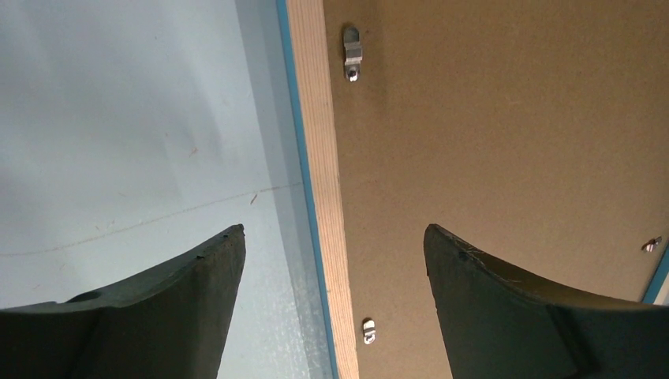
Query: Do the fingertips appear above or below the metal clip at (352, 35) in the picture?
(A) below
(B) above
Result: A
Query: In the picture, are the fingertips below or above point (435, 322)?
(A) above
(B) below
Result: A
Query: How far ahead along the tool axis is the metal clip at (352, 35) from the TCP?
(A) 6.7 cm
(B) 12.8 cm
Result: A
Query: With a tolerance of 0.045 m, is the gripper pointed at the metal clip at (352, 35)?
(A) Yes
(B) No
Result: B
